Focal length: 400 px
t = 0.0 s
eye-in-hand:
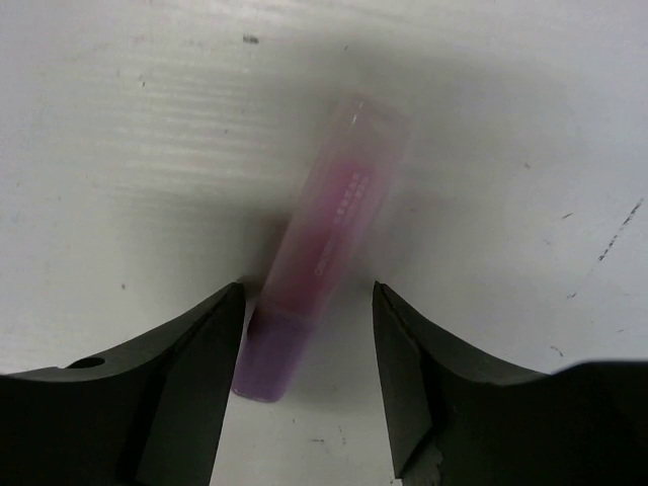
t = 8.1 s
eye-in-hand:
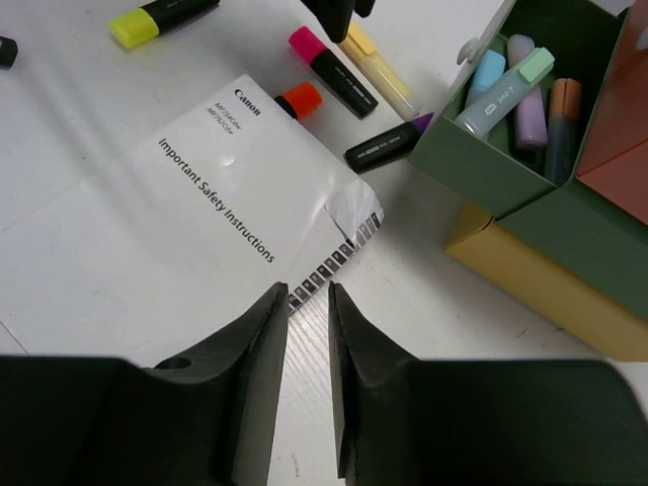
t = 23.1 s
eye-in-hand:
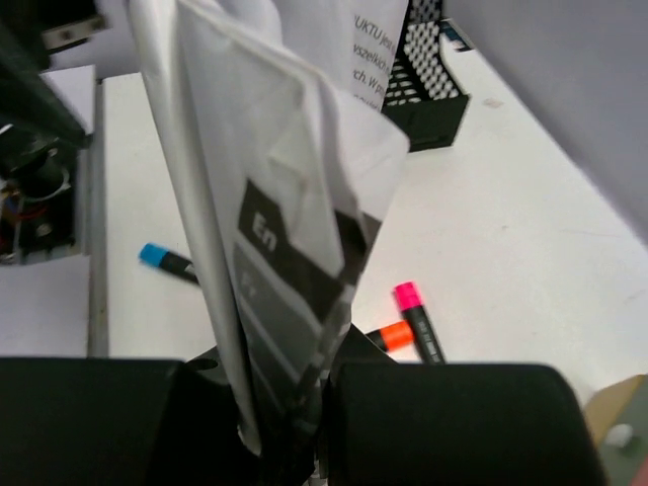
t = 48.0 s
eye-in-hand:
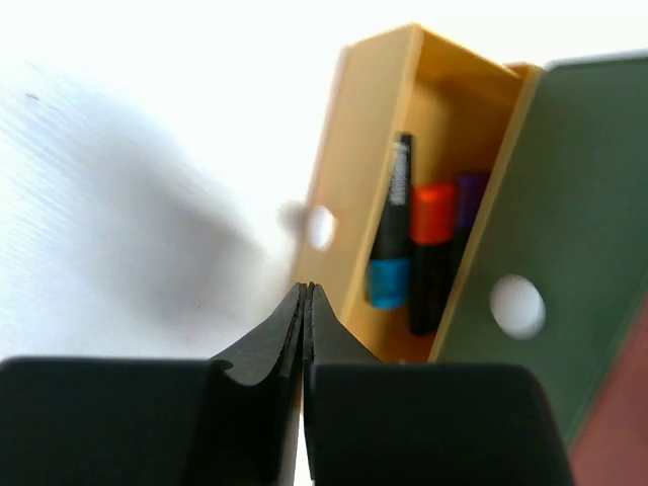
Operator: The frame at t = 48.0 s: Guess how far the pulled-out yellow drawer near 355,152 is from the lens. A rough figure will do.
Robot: Roughly 18 centimetres from the viewpoint.
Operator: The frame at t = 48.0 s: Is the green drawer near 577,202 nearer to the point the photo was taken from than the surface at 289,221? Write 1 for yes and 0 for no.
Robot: 1
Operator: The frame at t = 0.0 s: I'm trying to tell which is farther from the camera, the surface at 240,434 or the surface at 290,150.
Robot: The surface at 240,434.
